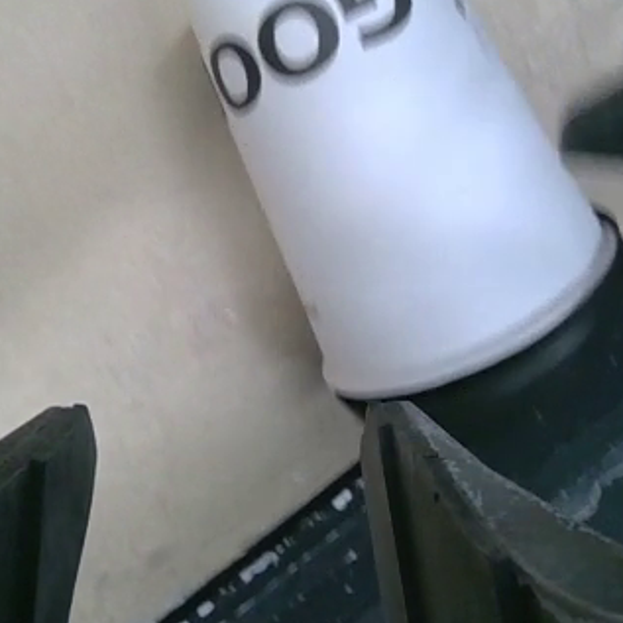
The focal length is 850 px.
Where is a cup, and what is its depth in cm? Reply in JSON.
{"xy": [445, 240], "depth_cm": 19.9}
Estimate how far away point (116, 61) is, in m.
0.24
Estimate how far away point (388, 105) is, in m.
0.20
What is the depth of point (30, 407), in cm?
25.1
